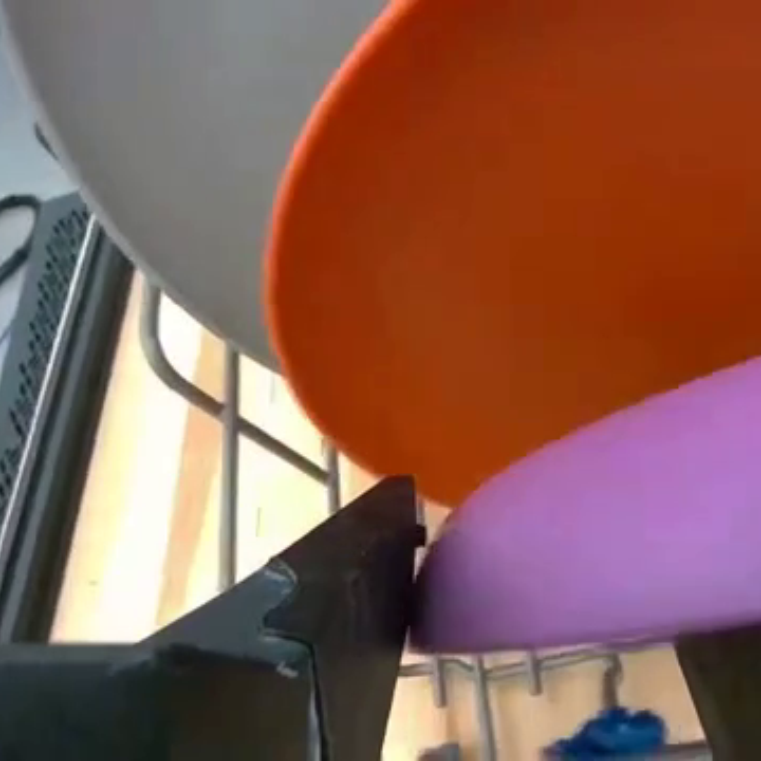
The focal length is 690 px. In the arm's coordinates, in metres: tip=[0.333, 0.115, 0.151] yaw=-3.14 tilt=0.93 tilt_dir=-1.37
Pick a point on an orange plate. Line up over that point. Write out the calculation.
Orange plate: at (614, 191)
Spot straight below the gripper: (628, 670)
Error right in the image: about 0.018 m (as if seen from straight overhead; perspective puts the point's pixel left of the landing spot)
Error up in the image: about 0.058 m
Image right, in the arm's axes = (cos(yaw), sin(yaw)) = (cos(-3.14), sin(-3.14)) = (-1.000, -0.002)
Image up, in the arm's axes = (-sin(yaw), cos(yaw)) = (0.002, -1.000)
Move = error right * image right + error up * image up = 0.018 * (-1.000, -0.002) + 0.058 * (0.002, -1.000) = (-0.018, -0.058) m
Goal = tip + move = (0.333, 0.115) + (-0.018, -0.058) = (0.315, 0.057) m
Length of the move = sqrt((-0.018)^2 + (-0.058)^2) = 0.061 m
Lined up before the move (within 0.02 m)? 0.061 >= 0.02, so no
